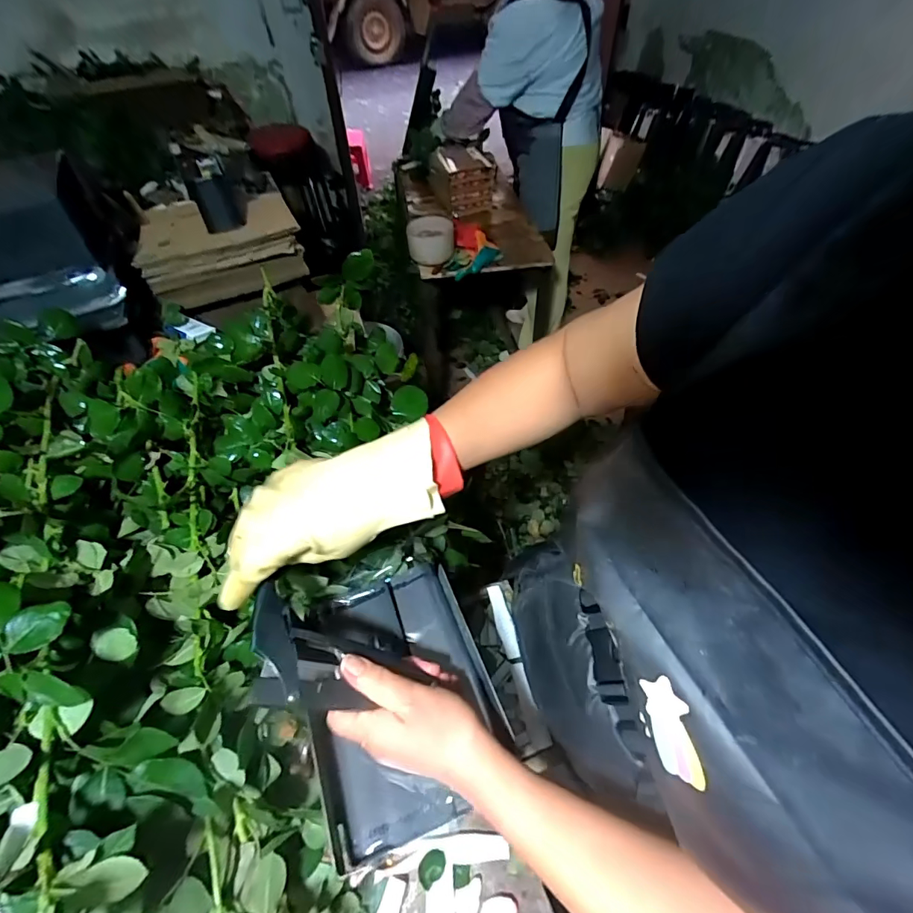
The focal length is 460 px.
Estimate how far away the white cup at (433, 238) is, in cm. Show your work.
Opposite edges: (430, 215), (430, 267)
Actual size ≈ 14.7 cm
Size in the image = 267 - 215 = 52 px
Depth = focal length × actual size / size in the image = 460 × 14.7 / 52 = 130.0 cm
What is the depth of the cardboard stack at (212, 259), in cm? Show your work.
Opposite edges: (137, 264), (298, 225)
Actual size ≈ 37.3 cm
Size in the image = √((298 - 137)² + (264 - 225)²) = 166 px
Depth = focal length × actual size / size in the image = 460 × 37.3 / 166 = 103.4 cm
